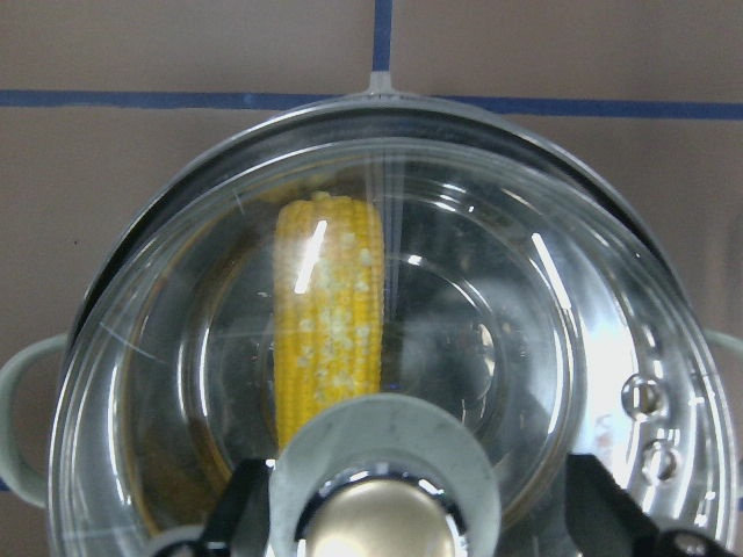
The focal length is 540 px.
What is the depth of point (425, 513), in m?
0.133
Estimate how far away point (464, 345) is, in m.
0.274
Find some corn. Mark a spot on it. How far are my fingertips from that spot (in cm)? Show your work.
Where the fingertips would meet: pixel (414, 476), depth ≈ 16.0 cm
Corn: pixel (329, 250), depth ≈ 23.0 cm
Forward = object depth − fingertip depth = 23.0 − 16.0 = 7.0 cm
Right of the fingertips ≈ -3.2 cm
Down from the fingertips ≈ -7.1 cm
Straight-line distance = √(forward² + right² + down²) = √(7.0² + (-3.2)² + (-7.1)²) = 10.5 cm
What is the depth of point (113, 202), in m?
0.327
